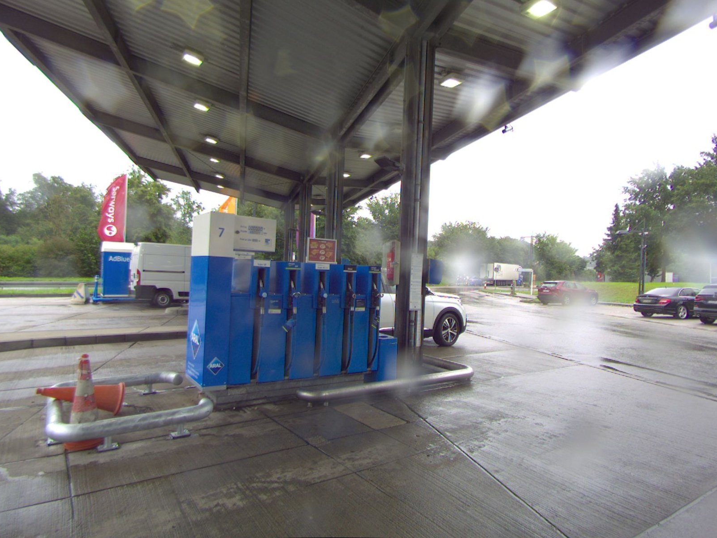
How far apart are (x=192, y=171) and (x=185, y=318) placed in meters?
17.4

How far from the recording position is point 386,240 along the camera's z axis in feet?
21.4

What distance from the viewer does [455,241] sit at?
77525 mm

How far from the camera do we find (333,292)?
5.45 metres

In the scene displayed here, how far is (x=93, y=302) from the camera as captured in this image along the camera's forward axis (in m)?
17.6

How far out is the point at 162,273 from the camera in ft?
55.1

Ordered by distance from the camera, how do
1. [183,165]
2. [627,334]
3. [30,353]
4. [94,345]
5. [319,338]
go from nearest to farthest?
[319,338], [30,353], [94,345], [627,334], [183,165]

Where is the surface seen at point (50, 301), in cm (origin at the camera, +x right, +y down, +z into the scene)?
(-1209, 122, 1670)

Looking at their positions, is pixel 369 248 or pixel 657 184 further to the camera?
pixel 369 248

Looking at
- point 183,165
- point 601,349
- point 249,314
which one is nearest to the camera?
point 249,314

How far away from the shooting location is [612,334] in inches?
463

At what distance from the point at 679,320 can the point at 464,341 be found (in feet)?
43.1

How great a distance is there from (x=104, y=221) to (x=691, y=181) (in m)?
50.7

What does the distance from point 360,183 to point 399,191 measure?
13.2 meters

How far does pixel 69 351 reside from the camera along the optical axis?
729 centimetres

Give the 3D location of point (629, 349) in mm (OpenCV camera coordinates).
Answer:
(5649, 1625, 9506)

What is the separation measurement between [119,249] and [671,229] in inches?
1967

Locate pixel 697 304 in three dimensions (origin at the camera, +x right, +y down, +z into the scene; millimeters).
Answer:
(13208, 1326, 17945)

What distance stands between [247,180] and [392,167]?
55.1 ft

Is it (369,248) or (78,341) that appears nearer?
(78,341)

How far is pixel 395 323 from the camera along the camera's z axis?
21.0ft

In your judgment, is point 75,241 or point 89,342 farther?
point 75,241

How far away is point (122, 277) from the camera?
60.4 ft
